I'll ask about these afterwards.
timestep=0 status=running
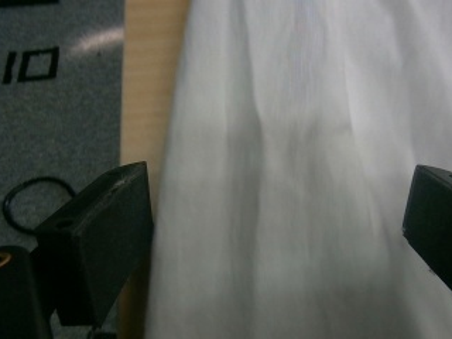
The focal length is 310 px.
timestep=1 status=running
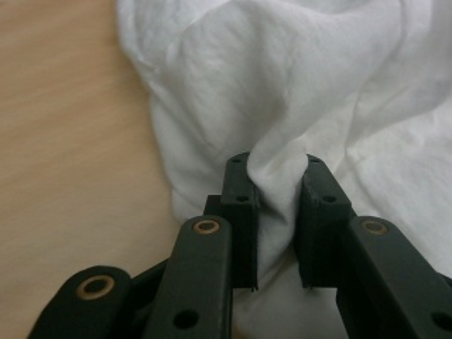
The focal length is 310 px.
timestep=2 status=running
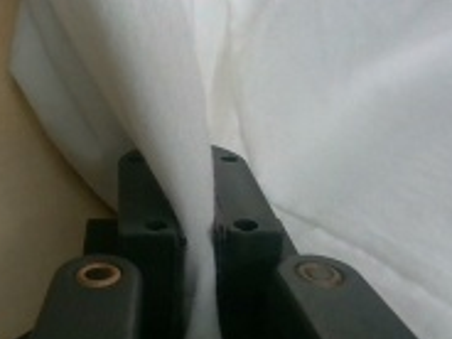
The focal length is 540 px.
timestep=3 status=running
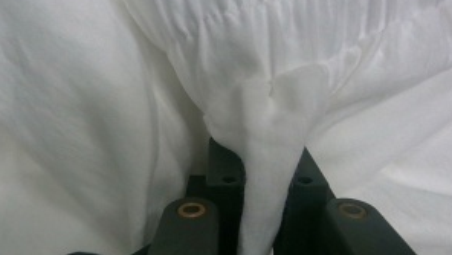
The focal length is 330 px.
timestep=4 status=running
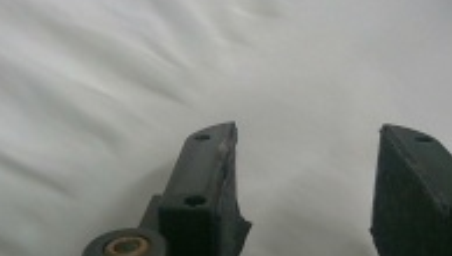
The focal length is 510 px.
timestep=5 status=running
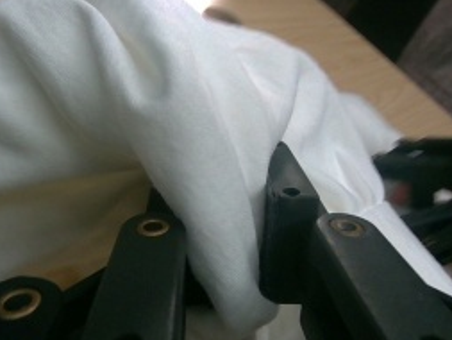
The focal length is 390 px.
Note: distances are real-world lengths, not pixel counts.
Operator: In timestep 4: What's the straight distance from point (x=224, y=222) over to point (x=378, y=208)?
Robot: About 4.0 centimeters.
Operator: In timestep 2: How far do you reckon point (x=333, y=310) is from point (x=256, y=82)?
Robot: roughly 7.2 centimeters
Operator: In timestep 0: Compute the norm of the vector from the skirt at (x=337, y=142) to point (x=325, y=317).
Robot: approx 5.8 centimeters
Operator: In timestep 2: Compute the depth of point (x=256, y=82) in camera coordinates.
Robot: Depth: 13.0 centimeters.
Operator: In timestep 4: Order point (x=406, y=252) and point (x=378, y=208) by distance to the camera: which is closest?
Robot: Point (x=406, y=252) is the nearer one.
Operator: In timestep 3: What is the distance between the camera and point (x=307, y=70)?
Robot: Somewhere near 9.8 centimeters.
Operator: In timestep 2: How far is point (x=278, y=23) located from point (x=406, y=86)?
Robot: Straight line: 3.7 centimeters.
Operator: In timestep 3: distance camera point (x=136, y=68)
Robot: About 10.1 centimeters from the camera.
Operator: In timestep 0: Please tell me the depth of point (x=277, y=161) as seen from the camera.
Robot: Point (x=277, y=161) sits about 10.6 centimeters away.
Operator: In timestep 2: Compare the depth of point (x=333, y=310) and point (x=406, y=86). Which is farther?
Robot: Point (x=406, y=86) is farther.
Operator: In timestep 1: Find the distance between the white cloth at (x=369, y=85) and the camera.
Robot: I'd say 12.6 centimeters.
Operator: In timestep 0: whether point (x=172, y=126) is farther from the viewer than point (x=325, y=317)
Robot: yes
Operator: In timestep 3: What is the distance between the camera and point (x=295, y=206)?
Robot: Its depth is about 7.7 centimeters.
